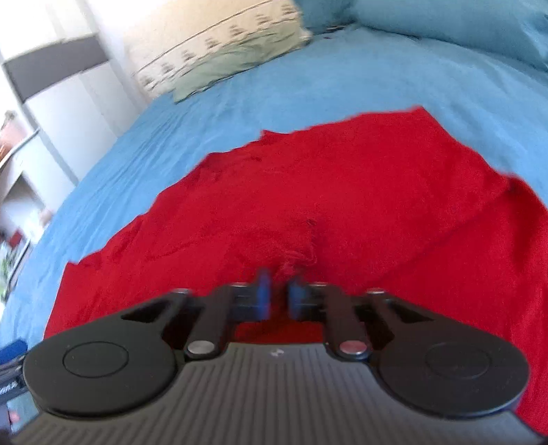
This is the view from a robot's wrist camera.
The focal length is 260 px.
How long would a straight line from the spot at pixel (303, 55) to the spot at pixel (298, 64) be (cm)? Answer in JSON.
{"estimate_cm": 11.9}
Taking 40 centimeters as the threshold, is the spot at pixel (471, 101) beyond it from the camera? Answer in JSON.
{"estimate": false}
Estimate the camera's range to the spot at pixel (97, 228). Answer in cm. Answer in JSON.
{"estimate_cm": 37.5}
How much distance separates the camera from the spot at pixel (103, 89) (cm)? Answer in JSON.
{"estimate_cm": 113.3}
